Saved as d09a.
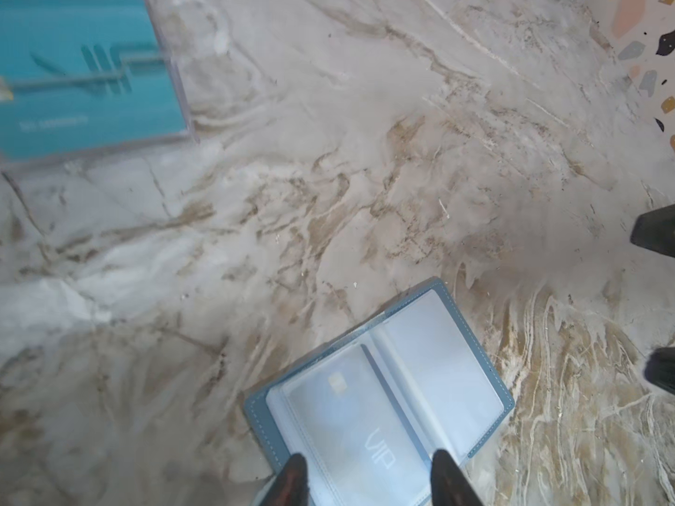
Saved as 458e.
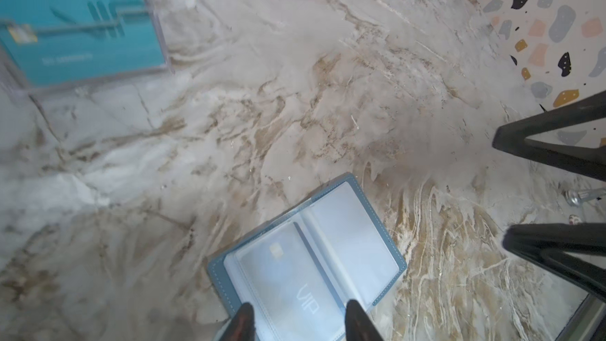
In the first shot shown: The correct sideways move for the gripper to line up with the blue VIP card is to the left.
